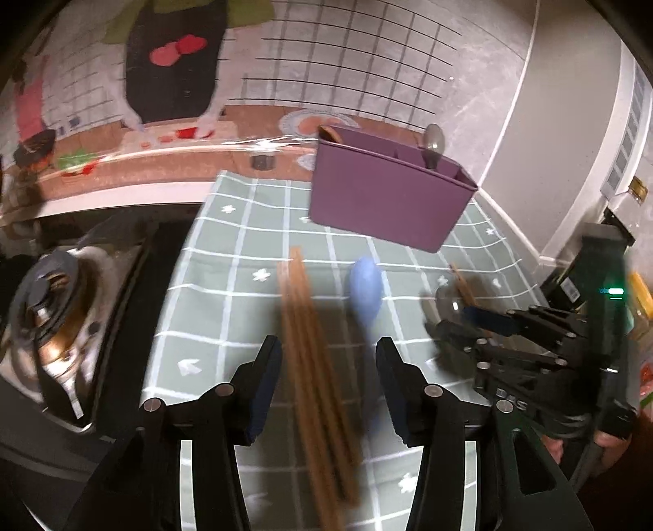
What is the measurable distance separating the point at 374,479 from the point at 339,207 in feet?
0.863

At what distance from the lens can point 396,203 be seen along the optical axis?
0.859ft

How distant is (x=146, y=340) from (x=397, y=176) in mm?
275

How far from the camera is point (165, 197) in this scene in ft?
0.946

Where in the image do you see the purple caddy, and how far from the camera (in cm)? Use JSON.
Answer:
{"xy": [388, 200], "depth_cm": 26.1}

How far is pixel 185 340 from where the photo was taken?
16.4cm

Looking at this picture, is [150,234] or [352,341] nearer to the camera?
[352,341]

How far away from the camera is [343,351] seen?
19.2 cm

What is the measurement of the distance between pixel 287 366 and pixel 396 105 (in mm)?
357

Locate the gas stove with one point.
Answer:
[53,311]

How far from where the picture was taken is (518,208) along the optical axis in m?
0.313

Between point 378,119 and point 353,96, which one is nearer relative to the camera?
point 353,96

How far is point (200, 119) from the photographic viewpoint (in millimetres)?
270

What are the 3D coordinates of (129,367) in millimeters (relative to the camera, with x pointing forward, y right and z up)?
(137, -151, -69)

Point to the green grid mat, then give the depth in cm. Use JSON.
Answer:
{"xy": [229, 286], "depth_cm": 21.1}

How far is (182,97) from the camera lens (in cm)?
23.8

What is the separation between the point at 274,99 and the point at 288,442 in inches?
14.70

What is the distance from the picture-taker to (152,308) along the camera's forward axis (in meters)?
0.176

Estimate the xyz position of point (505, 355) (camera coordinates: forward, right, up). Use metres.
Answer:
(0.126, 0.114, -0.050)

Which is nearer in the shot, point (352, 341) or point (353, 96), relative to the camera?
point (352, 341)
